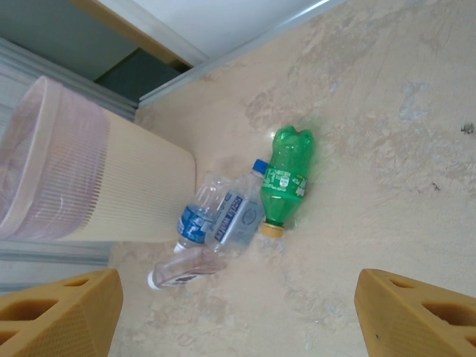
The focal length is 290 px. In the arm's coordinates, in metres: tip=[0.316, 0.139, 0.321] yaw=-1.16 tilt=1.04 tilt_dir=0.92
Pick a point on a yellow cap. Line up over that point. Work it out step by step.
Yellow cap: pixel (271, 230)
Spot straight below the gripper: (425, 290)
Gap right in the picture ≈ -0.164 m
Gap up in the picture ≈ 0.079 m
Picture right, in the arm's axes = (cos(yaw), sin(yaw)) = (cos(-1.16), sin(-1.16)) = (0.399, -0.917)
Picture up, in the arm's axes = (-sin(yaw), cos(yaw)) = (0.917, 0.399)
Move = gap right · picture right + gap up · picture up = -0.164 · (0.399, -0.917) + 0.079 · (0.917, 0.399) = (0.007, 0.182) m
Target = tip + move = (0.316, 0.139) + (0.007, 0.182) = (0.323, 0.321) m
Length of the move = √(0.007² + 0.182²) = 0.182 m
Lined up already (within 0.02 m)? 0.182 ≥ 0.02, so no
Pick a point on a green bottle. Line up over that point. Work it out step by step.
Green bottle: pixel (283, 187)
Spot straight below the gripper: (425, 290)
Gap right in the picture ≈ -0.132 m
Gap up in the picture ≈ 0.132 m
Picture right, in the arm's axes = (cos(yaw), sin(yaw)) = (cos(-1.16), sin(-1.16)) = (0.399, -0.917)
Picture up, in the arm's axes = (-sin(yaw), cos(yaw)) = (0.917, 0.399)
Move = gap right · picture right + gap up · picture up = -0.132 · (0.399, -0.917) + 0.132 · (0.917, 0.399) = (0.068, 0.174) m
Target = tip + move = (0.316, 0.139) + (0.068, 0.174) = (0.384, 0.313) m
Length of the move = √(0.068² + 0.174²) = 0.187 m
Lined up already (within 0.02 m)? 0.187 ≥ 0.02, so no
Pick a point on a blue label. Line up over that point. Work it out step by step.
Blue label: pixel (192, 227)
Spot straight below the gripper: (425, 290)
Gap right in the picture ≈ -0.314 m
Gap up in the picture ≈ 0.103 m
Picture right, in the arm's axes = (cos(yaw), sin(yaw)) = (cos(-1.16), sin(-1.16)) = (0.399, -0.917)
Picture up, in the arm's axes = (-sin(yaw), cos(yaw)) = (0.917, 0.399)
Move = gap right · picture right + gap up · picture up = -0.314 · (0.399, -0.917) + 0.103 · (0.917, 0.399) = (-0.031, 0.329) m
Target = tip + move = (0.316, 0.139) + (-0.031, 0.329) = (0.285, 0.468) m
Length of the move = √((-0.031)² + 0.329²) = 0.330 m
Lined up already (within 0.02 m)? 0.330 ≥ 0.02, so no
